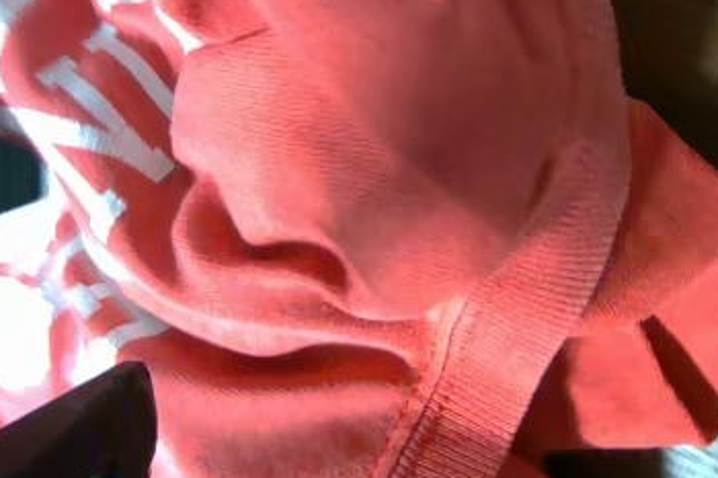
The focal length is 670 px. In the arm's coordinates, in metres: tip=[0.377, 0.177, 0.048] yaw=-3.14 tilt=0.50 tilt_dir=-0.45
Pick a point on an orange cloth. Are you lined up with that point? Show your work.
Orange cloth: at (413, 253)
Spot straight below the gripper: (476, 383)
Error right in the image ≈ -0.008 m
Error up in the image ≈ 0.022 m
Image right, in the arm's axes = (cos(yaw), sin(yaw)) = (cos(-3.14), sin(-3.14)) = (-1.000, -0.002)
Image up, in the arm's axes = (-sin(yaw), cos(yaw)) = (0.002, -1.000)
Move = error right × image right + error up × image up = -0.008 × (-1.000, -0.002) + 0.022 × (0.002, -1.000) = (0.008, -0.022) m
Goal = tip + move = (0.377, 0.177) + (0.008, -0.022) = (0.385, 0.155) m
Distance to move = √(0.008² + (-0.022)²) = 0.023 m
Lined up (within 0.02 m)? 0.023 ≥ 0.02, so no
